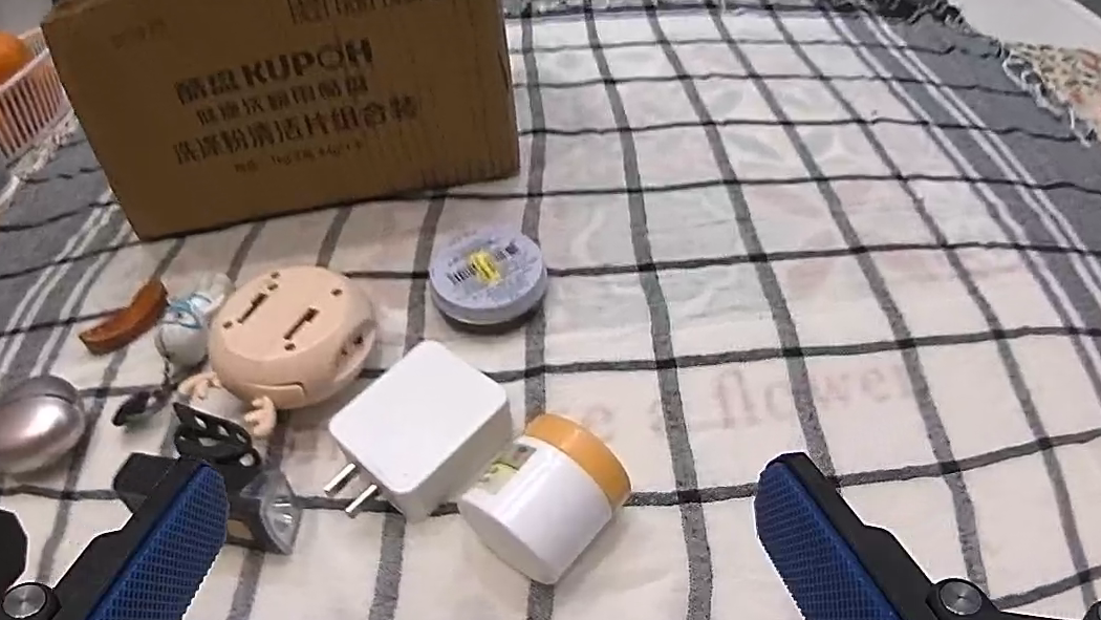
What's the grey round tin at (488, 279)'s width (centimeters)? 4.8 centimeters or so.
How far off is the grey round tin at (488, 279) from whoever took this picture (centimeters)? About 26.9 centimeters.
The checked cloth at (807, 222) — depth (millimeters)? Roughly 294 millimeters from the viewpoint.
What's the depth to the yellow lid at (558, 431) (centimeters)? 18.9 centimeters, roughly.
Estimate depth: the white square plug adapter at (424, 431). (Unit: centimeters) Its depth is about 21.5 centimeters.
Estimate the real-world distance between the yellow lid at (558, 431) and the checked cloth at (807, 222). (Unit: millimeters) About 188 millimeters apart.
